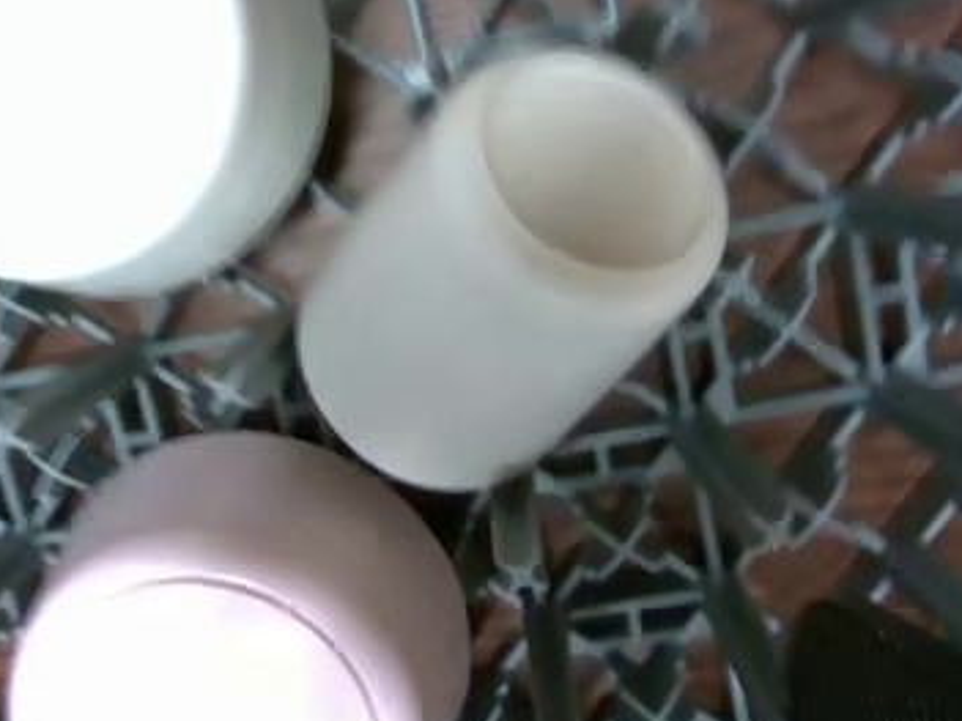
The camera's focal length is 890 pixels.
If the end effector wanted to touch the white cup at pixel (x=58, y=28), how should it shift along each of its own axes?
62 millimeters left, then 49 millimeters up, then 109 millimeters forward

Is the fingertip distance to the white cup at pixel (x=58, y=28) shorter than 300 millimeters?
yes

